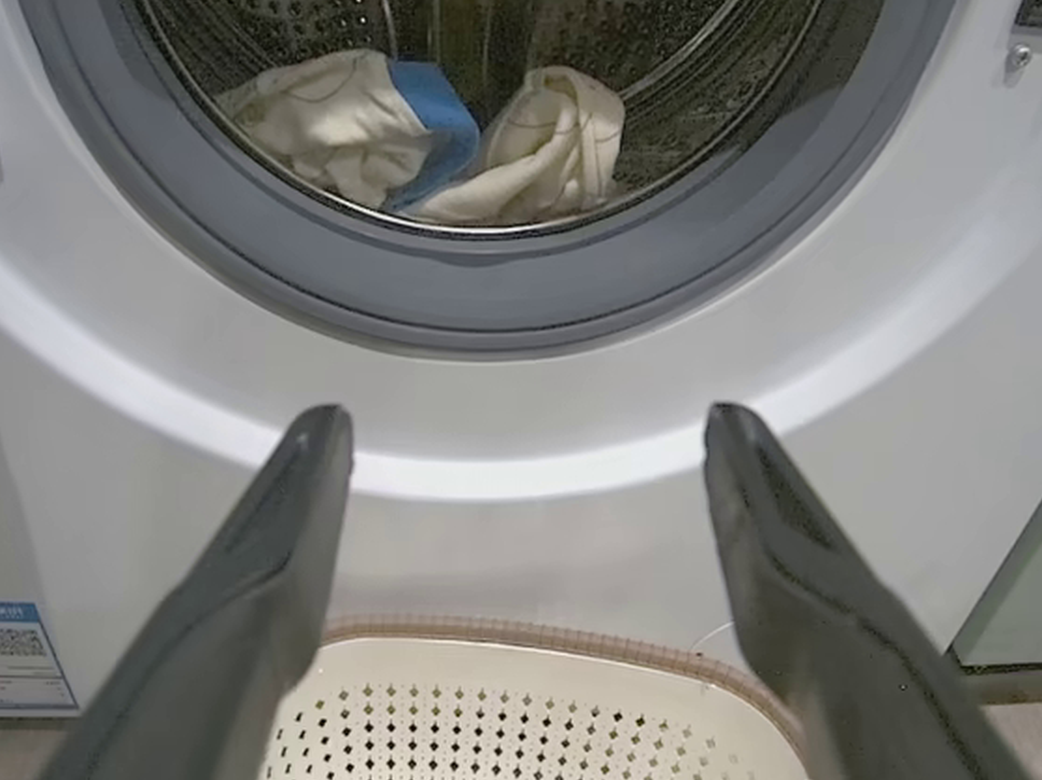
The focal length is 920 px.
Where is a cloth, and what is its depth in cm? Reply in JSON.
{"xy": [355, 118], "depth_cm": 41.6}
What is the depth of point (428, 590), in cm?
47.1
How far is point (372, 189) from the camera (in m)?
0.443
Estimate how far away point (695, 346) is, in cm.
40.8
